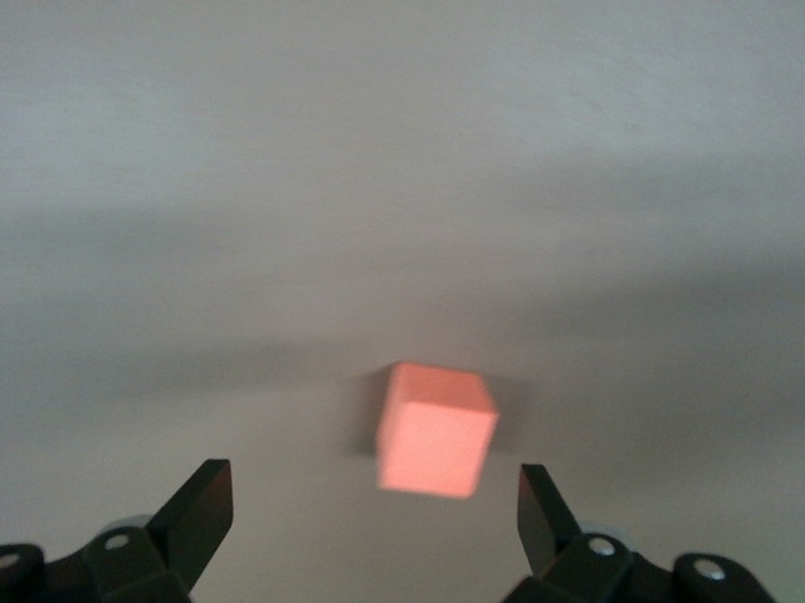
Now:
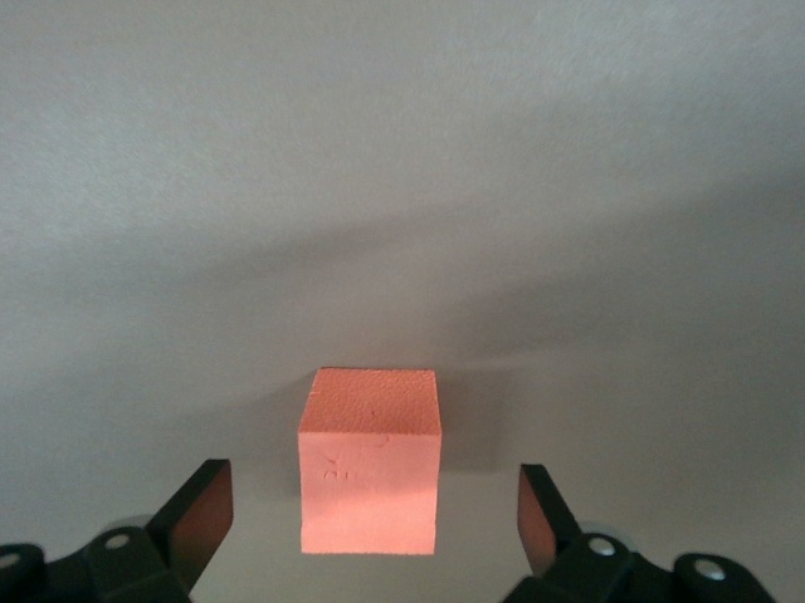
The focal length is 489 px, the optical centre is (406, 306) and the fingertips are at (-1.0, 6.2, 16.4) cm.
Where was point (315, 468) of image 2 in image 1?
[408, 427]
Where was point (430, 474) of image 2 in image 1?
[478, 441]
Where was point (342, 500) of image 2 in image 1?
[420, 451]
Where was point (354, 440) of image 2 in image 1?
[437, 412]
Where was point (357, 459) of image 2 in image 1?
[434, 425]
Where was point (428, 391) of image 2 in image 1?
[478, 387]
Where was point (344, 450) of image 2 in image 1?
[429, 417]
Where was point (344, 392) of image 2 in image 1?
[420, 381]
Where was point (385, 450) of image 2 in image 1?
[453, 421]
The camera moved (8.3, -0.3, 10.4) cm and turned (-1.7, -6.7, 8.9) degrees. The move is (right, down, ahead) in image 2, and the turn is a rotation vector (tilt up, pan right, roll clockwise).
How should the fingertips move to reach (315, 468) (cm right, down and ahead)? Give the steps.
Match in image 1: (408, 427)
Lens distortion: small
Without the rotation = (408, 427) rotated by (1.7, 6.7, -8.9) degrees = (483, 407)
Disparity in x = 483 − 315 = 168 px
Pixels from centre = 483 − 406 = 77 px
Depth = (focal length × move right − pixels from centre × move ahead) ÷ disparity = (489 × 8.3 − 77 × 10.4) ÷ 168 = (4058.7 − 800.8) ÷ 168 = 3257.9 ÷ 168 = 19.4 cm
Right of the camera = (x − centre x) × depth ÷ focal length = (315 − 406) × 19.4 ÷ 489 = -3.6 cm
Down from the camera = (y − centre y) × depth ÷ focal length = (468 − 306) × 19.4 ÷ 489 = 6.4 cm
Offset = (right, down, depth) − fingertips = (-3.6, 6.4, 19.4) − (-1.0, 6.2, 16.4) = (-2.6, 0.2, 3.0) cm
Between the fingers? no
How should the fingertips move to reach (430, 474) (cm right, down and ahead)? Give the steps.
Match in image 1: (478, 441)
Lens distortion: small
Without the rotation = (478, 441) rotated by (1.7, 6.7, -8.9) degrees = (556, 411)
Disparity in x = 556 − 430 = 126 px
Pixels from centre = 556 − 406 = 150 px
Depth = (focal length × move right − pixels from centre × move ahead) ÷ disparity = (489 × 8.3 − 150 × 10.4) ÷ 126 = (4058.7 − 1560) ÷ 126 = 2498.7 ÷ 126 = 19.8 cm
Right of the camera = (x − centre x) × depth ÷ focal length = (430 − 406) × 19.8 ÷ 489 = 1.0 cm
Down from the camera = (y − centre y) × depth ÷ focal length = (474 − 306) × 19.8 ÷ 489 = 6.8 cm
Offset = (right, down, depth) − fingertips = (1.0, 6.8, 19.8) − (-1.0, 6.2, 16.4) = (2.0, 0.6, 3.4) cm
Between the fingers? no
